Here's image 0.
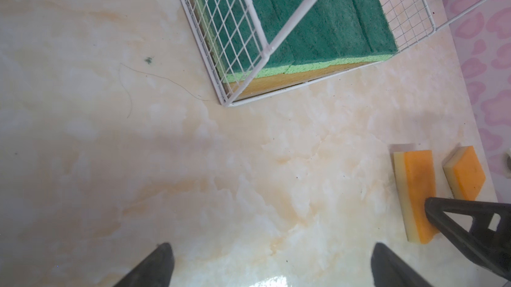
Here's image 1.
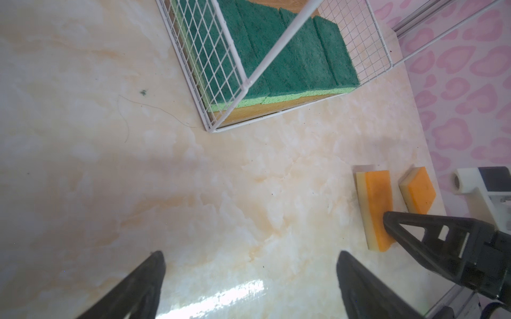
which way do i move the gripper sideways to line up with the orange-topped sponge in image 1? right
